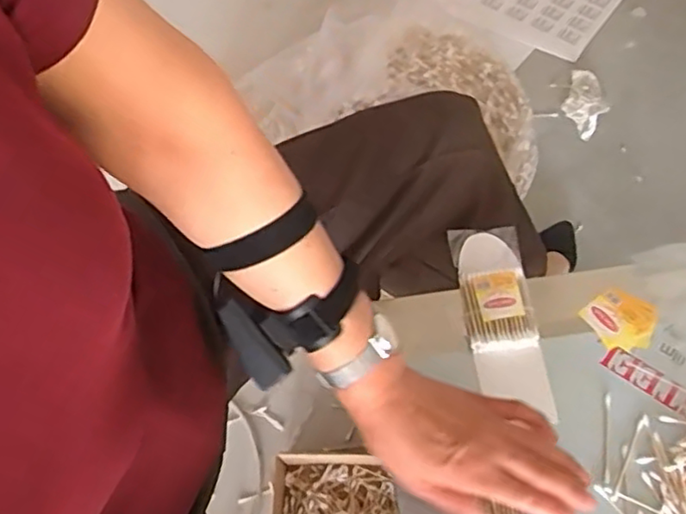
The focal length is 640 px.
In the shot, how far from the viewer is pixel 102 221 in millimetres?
254

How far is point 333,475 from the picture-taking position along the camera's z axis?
959mm

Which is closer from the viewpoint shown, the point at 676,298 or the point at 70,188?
the point at 70,188

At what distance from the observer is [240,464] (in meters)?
0.99

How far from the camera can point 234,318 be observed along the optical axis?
0.43m

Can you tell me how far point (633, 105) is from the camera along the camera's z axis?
1.20 meters

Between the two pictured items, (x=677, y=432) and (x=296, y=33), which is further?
(x=296, y=33)

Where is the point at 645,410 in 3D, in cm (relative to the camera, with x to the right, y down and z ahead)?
(24.9, 12.6, 52.3)

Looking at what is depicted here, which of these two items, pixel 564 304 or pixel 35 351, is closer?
pixel 35 351

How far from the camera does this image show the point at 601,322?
562mm

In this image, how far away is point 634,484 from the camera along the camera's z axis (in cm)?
49.6

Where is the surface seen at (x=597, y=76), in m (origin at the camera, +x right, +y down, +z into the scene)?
(0.489, -0.346, 1.223)

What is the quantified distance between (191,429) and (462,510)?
0.683 feet

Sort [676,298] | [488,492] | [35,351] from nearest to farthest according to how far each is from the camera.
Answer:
[35,351] → [488,492] → [676,298]

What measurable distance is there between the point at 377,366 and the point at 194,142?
203mm

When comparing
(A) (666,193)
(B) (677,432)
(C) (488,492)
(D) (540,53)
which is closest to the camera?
(C) (488,492)

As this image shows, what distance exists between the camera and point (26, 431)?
0.22 meters

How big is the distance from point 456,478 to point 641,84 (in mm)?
1034

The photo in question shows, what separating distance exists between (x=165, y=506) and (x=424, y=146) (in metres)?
0.38

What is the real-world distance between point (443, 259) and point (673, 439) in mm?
328

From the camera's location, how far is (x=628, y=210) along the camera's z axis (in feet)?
3.67

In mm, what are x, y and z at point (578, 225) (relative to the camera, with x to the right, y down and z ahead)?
(413, -55, 1116)

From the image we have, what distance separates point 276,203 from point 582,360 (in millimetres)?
321
